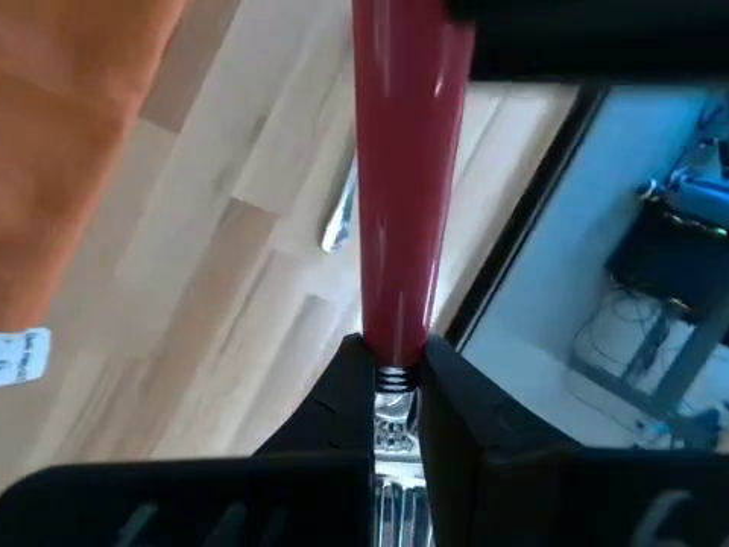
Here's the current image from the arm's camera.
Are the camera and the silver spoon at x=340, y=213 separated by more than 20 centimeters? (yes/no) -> Yes.
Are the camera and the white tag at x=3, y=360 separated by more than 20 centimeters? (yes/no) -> Yes.
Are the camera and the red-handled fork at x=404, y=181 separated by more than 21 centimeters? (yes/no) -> No.
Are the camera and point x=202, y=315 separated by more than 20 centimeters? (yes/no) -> Yes.
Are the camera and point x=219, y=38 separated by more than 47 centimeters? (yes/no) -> No.
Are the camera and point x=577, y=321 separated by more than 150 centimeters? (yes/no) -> Yes.
